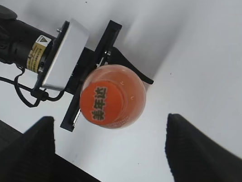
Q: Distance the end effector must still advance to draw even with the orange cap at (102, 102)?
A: Looks like 3.2 centimetres.
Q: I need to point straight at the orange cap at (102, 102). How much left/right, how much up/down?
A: Needs 0.5 centimetres to the left and 0.1 centimetres up to point at the orange cap at (102, 102).
